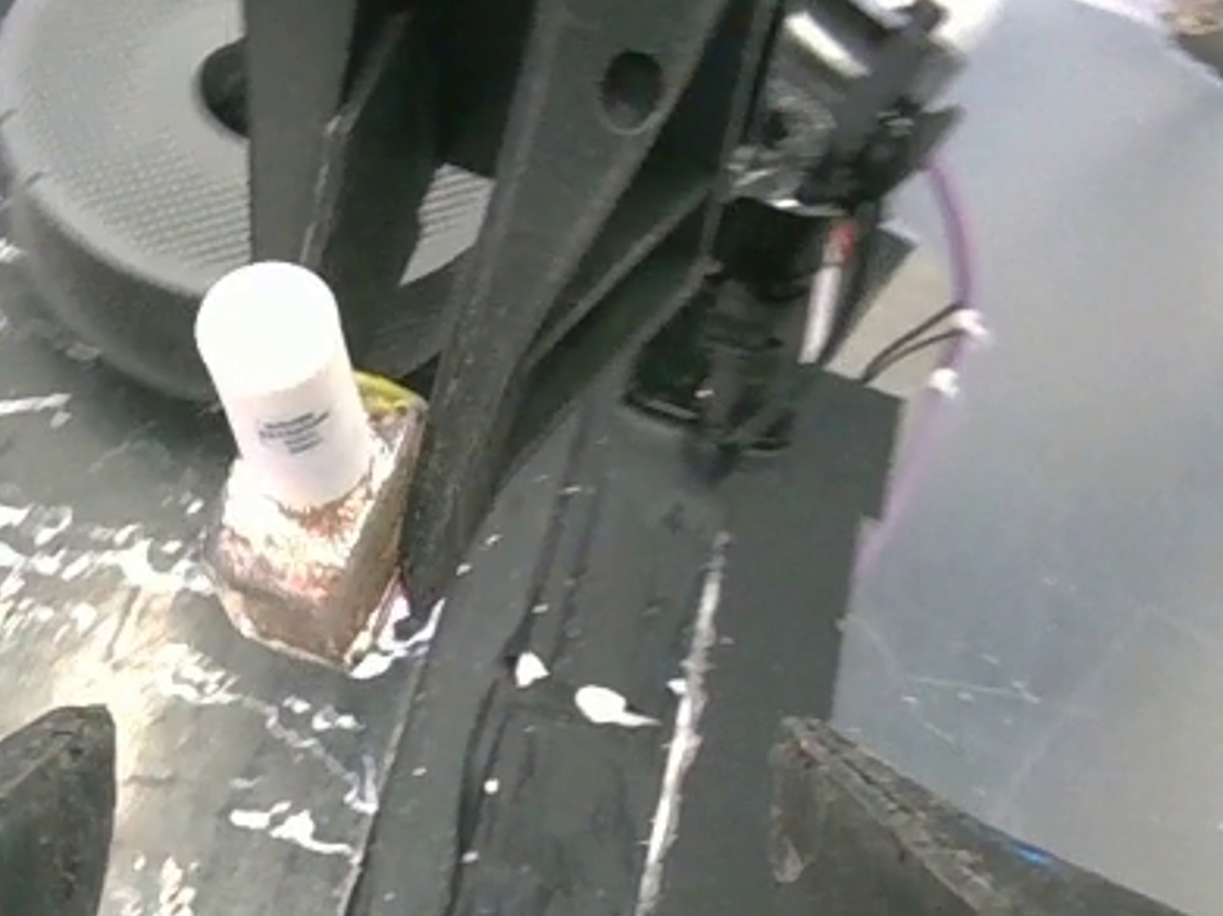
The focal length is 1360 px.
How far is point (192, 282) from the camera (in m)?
0.457
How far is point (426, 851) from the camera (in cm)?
45.8
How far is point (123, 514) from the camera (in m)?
0.489
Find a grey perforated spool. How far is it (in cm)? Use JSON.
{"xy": [123, 157], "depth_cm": 47.5}
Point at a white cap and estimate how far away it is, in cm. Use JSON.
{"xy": [270, 342], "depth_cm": 14.3}
